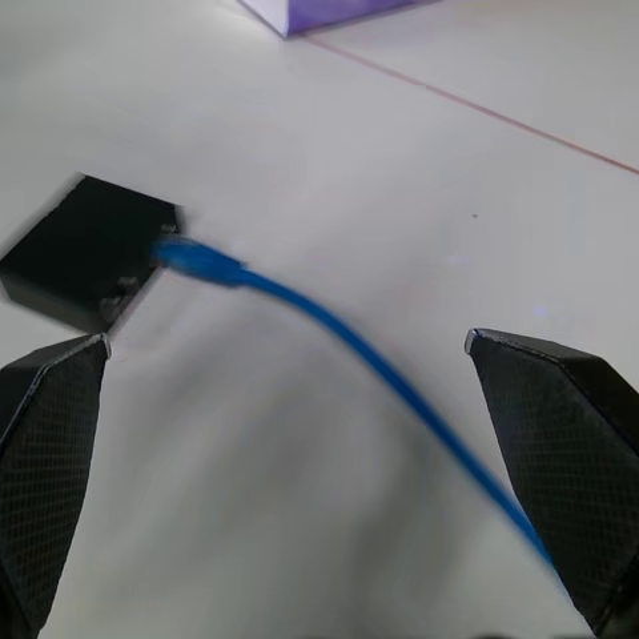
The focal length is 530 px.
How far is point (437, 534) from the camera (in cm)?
13.4
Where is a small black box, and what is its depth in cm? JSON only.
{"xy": [79, 266], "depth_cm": 17.5}
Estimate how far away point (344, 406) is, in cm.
15.6
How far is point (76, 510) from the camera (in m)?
0.08
